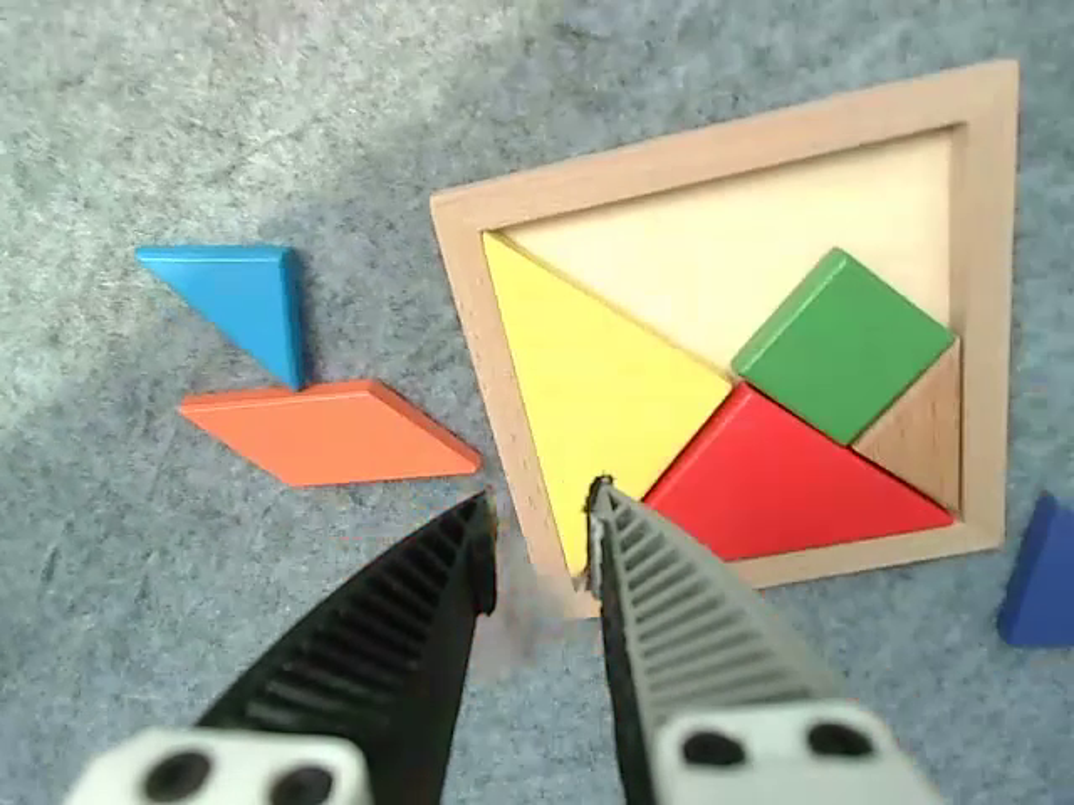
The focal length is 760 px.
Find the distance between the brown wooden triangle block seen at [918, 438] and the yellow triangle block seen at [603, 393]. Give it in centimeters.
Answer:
7.6 cm.
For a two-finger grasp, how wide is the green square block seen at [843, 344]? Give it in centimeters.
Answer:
3.5 cm.
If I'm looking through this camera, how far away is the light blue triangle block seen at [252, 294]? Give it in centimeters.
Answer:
17.0 cm.
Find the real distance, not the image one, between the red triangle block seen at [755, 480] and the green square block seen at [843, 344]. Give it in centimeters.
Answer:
3.9 cm.
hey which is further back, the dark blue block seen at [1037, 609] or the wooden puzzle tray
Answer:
The dark blue block.
